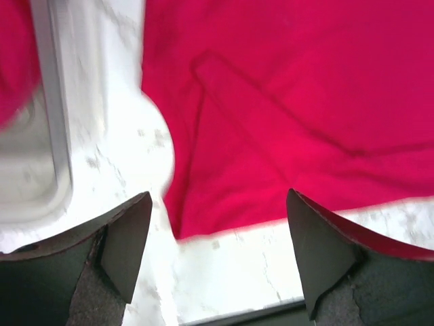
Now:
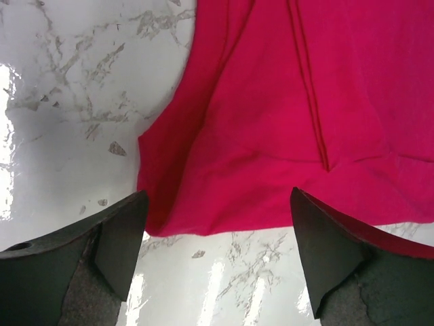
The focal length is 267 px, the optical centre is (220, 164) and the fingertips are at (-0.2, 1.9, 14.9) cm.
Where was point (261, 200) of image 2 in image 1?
[244, 211]
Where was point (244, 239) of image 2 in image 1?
[244, 233]
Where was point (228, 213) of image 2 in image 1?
[223, 220]
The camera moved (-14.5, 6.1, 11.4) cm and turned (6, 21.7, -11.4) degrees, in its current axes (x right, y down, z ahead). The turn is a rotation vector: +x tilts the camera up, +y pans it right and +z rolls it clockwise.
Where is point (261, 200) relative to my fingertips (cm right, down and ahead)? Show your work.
Match in image 1: (244, 211)
Lens distortion: small
With the camera's turn undone = (244, 211) rotated by (-6, -21.7, 11.4) degrees = (127, 237)
Shift in x = 127 - 261 = -134 px
Pixels from centre = 127 - 220 = -93 px
Depth = (focal length × move right - pixels from centre × move ahead) / shift = (267 × (-14.5) - (-93) × 11.4) / (-134) = (-3871.5 - (-1060.2)) / (-134) = -2811.3 / (-134) = 21.0 cm
Right of the camera = (x - centre x) × depth / focal length = (261 - 220) × 21.0 / 267 = 3.2 cm
Down from the camera = (y - centre y) × depth / focal length = (200 - 164) × 21.0 / 267 = 2.8 cm
Offset = (right, down, depth) - fingertips = (3.2, 2.8, 21.0) - (-0.2, 1.9, 14.9) = (3.4, 0.9, 6.1) cm
Is that point where the fingertips would close? no
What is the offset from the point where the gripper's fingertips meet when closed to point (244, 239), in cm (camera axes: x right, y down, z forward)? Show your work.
Match in image 1: (244, 233)
Lens distortion: small
With the camera's turn undone = (244, 233) rotated by (-6, -21.7, 11.4) degrees = (121, 261)
Shift in x = 121 - 244 = -123 px
Pixels from centre = 121 - 220 = -99 px
Depth = (focal length × move right - pixels from centre × move ahead) / shift = (267 × (-14.5) - (-99) × 11.4) / (-123) = (-3871.5 - (-1128.6)) / (-123) = -2742.9 / (-123) = 22.3 cm
Right of the camera = (x - centre x) × depth / focal length = (244 - 220) × 22.3 / 267 = 2.0 cm
Down from the camera = (y - centre y) × depth / focal length = (239 - 164) × 22.3 / 267 = 6.3 cm
Offset = (right, down, depth) - fingertips = (2.0, 6.3, 22.3) - (-0.2, 1.9, 14.9) = (2.2, 4.4, 7.4) cm
Is that point where the fingertips would close? no
